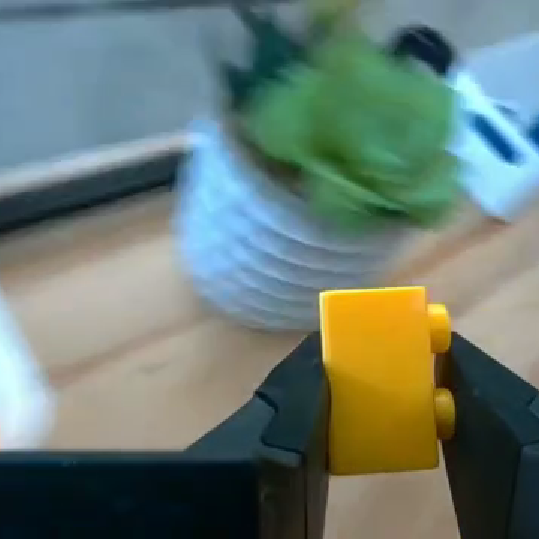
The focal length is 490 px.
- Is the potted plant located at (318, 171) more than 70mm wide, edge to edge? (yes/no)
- Yes
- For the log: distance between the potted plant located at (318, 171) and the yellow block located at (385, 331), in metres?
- 0.113m
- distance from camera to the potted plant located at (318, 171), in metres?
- 0.191m
